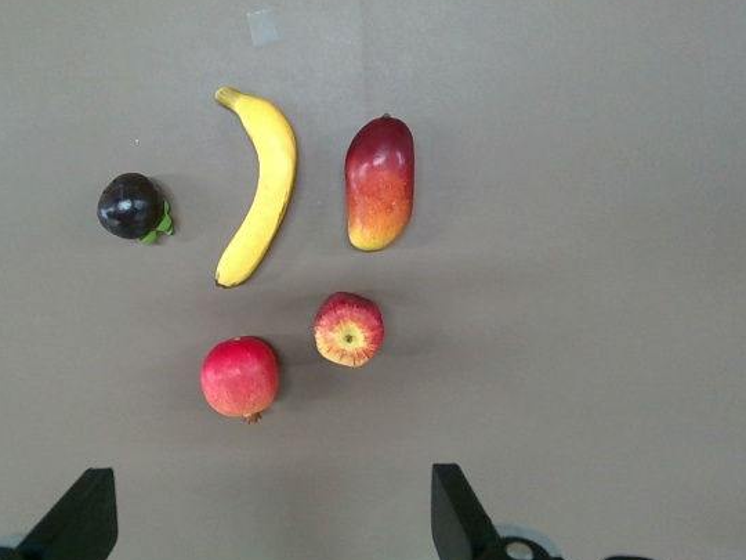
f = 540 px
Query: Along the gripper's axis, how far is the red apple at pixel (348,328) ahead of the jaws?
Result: about 33.5 cm
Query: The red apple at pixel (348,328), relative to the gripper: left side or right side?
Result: right
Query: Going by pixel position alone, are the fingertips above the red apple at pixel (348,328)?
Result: no
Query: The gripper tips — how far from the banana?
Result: about 38.0 cm
